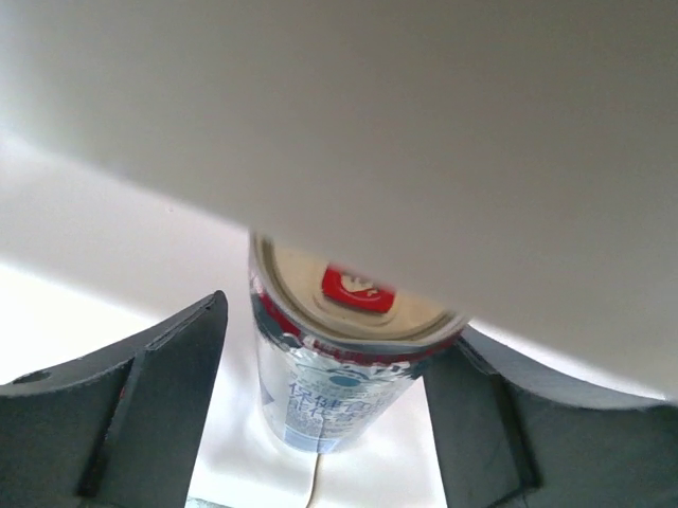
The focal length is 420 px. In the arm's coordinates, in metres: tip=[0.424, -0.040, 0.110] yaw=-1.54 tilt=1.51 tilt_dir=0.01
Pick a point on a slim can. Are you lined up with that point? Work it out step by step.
Slim can: pixel (344, 341)
Where the gripper would land if lowered straight down: (271, 370)
Gap right in the picture ≈ -0.009 m, after correcting for the viewing angle (in raw pixels, the point is right of the landing spot)
Gap up in the picture ≈ -0.034 m, after correcting for the viewing angle (in raw pixels, the point is above the landing spot)
Picture right, in the arm's axes = (cos(yaw), sin(yaw)) = (cos(-1.54), sin(-1.54)) = (0.031, -1.000)
Picture up, in the arm's axes = (-sin(yaw), cos(yaw)) = (1.000, 0.031)
Move = gap right × picture right + gap up × picture up = -0.009 × (0.031, -1.000) + (-0.034) × (1.000, 0.031) = (-0.034, 0.008) m
Target = tip + move = (0.424, -0.040) + (-0.034, 0.008) = (0.390, -0.032) m
Length of the move = √((-0.034)² + 0.008²) = 0.035 m
Lined up (within 0.02 m)? 0.035 ≥ 0.02, so no
